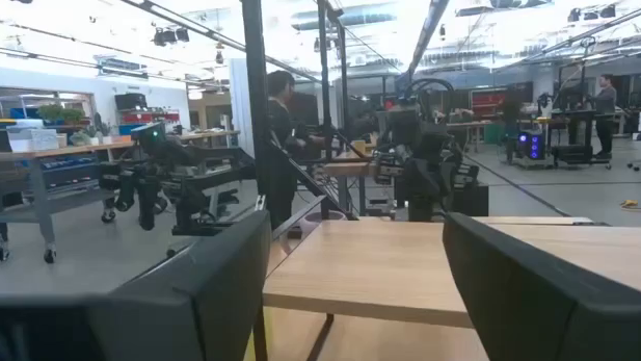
- viewer distance to the spot at (149,143) (m): 0.85
- straight-line distance the spot at (564,35) to the spot at (534,157) (m): 1.62
- the spot at (212,51) camera distance (m): 4.22
- the spot at (561,210) depth from viewpoint (m): 3.06
- distance from camera to the spot at (115,28) (m): 4.00
